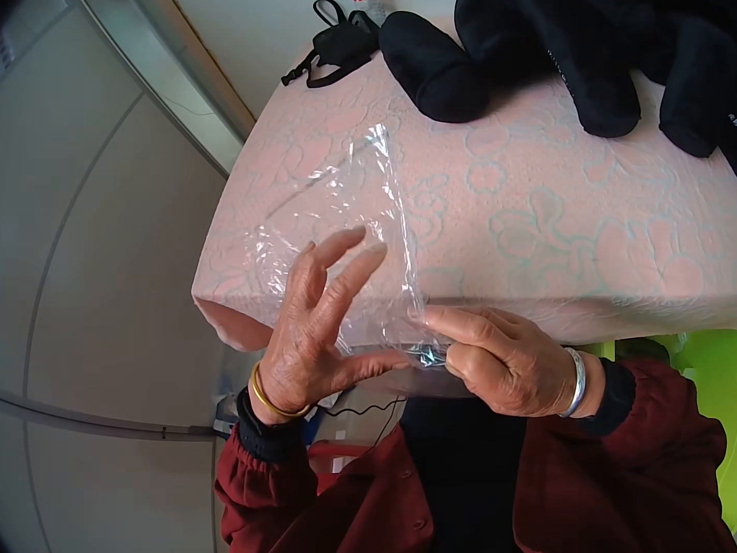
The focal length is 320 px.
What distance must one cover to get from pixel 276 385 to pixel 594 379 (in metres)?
0.26

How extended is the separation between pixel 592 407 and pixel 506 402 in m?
0.10

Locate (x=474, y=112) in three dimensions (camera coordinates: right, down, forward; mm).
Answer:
(155, -256, 422)

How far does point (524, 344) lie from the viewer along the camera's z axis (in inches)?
7.50

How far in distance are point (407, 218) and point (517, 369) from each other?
0.26 meters

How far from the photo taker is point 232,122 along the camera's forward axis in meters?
1.10

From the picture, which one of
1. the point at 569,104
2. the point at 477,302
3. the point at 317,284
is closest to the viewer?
the point at 317,284

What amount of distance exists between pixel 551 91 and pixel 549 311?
399mm

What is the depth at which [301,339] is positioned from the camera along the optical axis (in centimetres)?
22.0

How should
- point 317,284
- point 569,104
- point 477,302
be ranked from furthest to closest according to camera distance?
point 569,104
point 477,302
point 317,284

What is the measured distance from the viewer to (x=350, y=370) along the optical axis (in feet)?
0.79

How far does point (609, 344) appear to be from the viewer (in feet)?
1.63

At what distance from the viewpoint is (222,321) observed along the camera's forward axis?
1.743 feet

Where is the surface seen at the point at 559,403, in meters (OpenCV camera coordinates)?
(0.146, 0.099, 0.198)

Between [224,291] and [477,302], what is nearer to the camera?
[477,302]

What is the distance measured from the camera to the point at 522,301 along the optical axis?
0.33m

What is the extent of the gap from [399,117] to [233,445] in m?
0.52

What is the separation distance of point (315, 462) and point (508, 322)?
1053mm

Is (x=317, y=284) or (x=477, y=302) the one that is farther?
(x=477, y=302)

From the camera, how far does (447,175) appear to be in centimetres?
41.0

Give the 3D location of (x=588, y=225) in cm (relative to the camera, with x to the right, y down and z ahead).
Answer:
(27.0, -6.6, 32.0)

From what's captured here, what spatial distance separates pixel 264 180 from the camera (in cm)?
51.6
